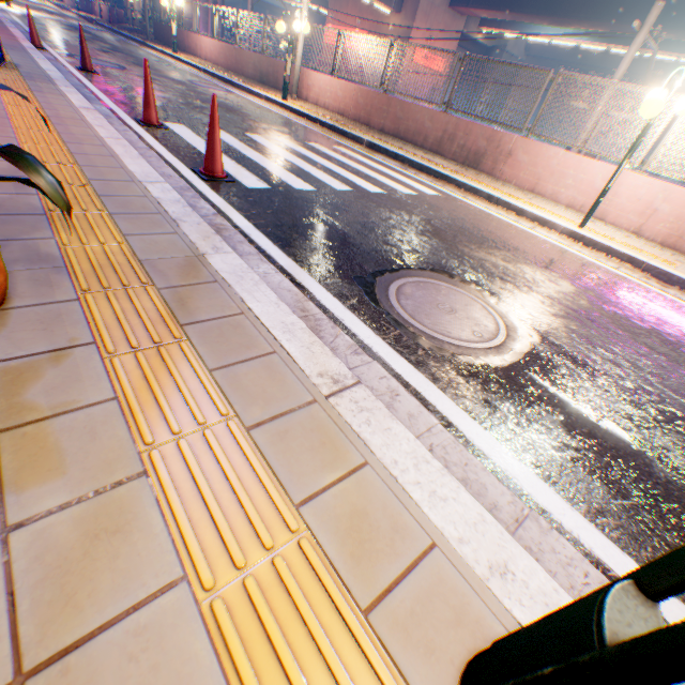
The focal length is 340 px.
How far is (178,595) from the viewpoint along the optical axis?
87 centimetres

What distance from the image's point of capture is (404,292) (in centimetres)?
300

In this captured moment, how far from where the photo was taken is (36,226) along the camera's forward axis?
80.3 inches

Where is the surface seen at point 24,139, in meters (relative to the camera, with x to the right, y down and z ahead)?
(-2.85, -1.81, 3.06)

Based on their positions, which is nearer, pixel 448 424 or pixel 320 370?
pixel 320 370

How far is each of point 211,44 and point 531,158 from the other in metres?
18.3

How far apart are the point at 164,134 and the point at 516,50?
60925mm

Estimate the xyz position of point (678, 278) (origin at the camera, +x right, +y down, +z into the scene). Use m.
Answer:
(5.09, -0.97, 5.19)

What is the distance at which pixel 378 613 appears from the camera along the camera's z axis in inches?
37.0

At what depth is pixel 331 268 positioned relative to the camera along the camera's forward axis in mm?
3033

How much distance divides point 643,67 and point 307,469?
183 feet

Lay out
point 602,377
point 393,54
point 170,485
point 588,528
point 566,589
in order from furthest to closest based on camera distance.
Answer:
1. point 393,54
2. point 602,377
3. point 588,528
4. point 566,589
5. point 170,485

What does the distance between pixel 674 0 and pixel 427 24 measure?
55.3ft

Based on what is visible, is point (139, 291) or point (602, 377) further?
point (602, 377)

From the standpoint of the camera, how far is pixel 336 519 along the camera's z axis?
3.65ft

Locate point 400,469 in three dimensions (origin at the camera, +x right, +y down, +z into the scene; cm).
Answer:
(22, 49, 132)

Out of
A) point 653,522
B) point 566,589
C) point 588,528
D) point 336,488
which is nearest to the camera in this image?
point 336,488

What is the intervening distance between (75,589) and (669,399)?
12.0ft

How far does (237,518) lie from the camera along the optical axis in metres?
1.04

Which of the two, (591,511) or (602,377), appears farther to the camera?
(602,377)

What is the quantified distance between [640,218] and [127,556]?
928cm

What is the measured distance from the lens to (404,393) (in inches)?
77.4

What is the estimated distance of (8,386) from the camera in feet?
3.93
